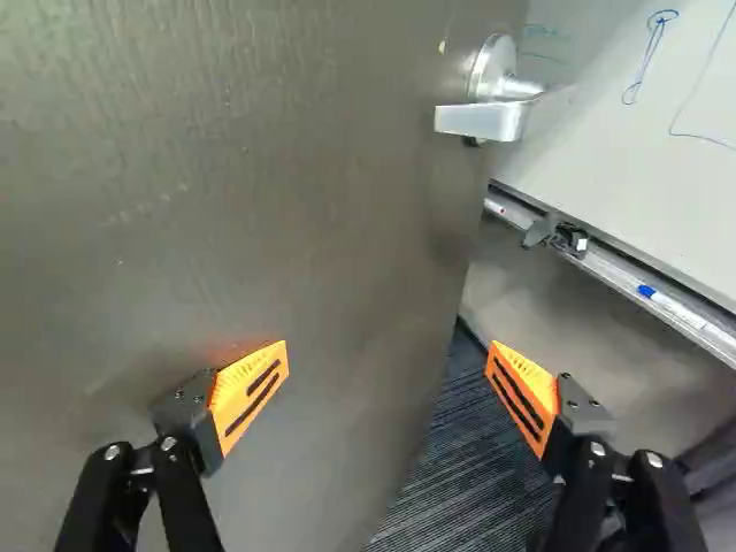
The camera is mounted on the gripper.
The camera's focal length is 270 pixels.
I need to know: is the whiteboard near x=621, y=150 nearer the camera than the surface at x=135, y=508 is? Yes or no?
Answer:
no
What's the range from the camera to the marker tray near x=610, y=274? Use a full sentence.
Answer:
The distance from the camera to the marker tray near x=610, y=274 is 0.590 metres.
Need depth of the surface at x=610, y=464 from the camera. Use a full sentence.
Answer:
The distance between the camera and the surface at x=610, y=464 comes out to 0.097 metres.
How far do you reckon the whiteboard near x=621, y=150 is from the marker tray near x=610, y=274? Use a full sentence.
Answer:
A straight line from the whiteboard near x=621, y=150 to the marker tray near x=610, y=274 would be 0.255 metres long.
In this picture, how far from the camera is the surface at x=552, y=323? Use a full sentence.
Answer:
The surface at x=552, y=323 appears at a camera distance of 0.949 metres.
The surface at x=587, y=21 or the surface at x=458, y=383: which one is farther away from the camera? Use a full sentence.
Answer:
In terms of distance to the camera, between the surface at x=587, y=21 and the surface at x=458, y=383 the larger belongs to the surface at x=458, y=383.
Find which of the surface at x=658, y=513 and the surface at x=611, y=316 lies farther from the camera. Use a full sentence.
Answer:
Ranking the surface at x=658, y=513 and the surface at x=611, y=316 by depth, the farther comes out as the surface at x=611, y=316.
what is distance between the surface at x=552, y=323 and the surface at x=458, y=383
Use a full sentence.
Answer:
The distance of the surface at x=552, y=323 from the surface at x=458, y=383 is about 0.430 metres.
